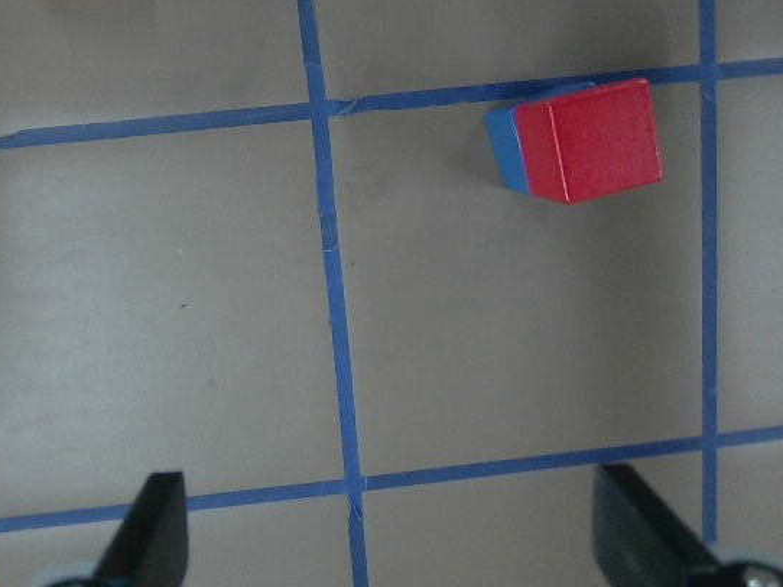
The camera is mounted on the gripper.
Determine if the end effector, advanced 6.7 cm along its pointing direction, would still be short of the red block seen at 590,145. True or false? true
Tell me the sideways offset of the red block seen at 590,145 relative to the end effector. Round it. 10 cm to the right
